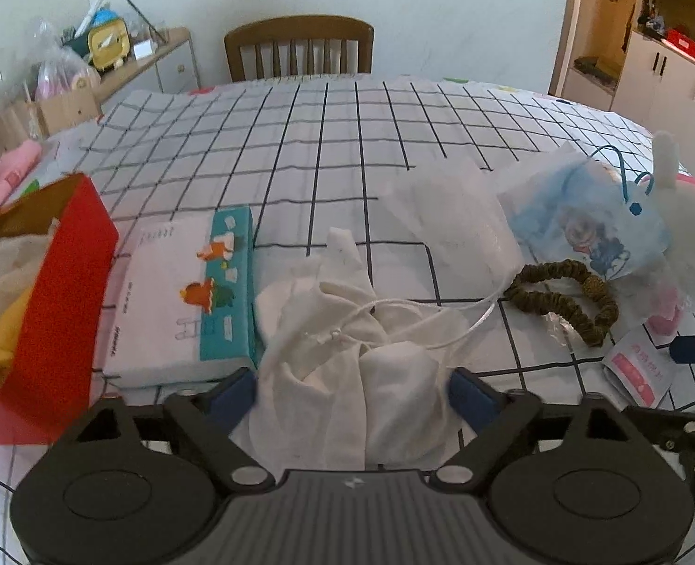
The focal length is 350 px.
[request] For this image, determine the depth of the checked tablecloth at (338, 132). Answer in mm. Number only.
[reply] 329
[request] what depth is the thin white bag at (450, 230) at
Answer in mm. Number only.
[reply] 210
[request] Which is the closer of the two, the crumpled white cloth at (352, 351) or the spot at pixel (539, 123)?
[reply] crumpled white cloth at (352, 351)
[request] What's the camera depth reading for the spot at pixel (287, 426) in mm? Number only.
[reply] 152
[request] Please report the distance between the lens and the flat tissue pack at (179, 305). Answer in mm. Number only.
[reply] 170
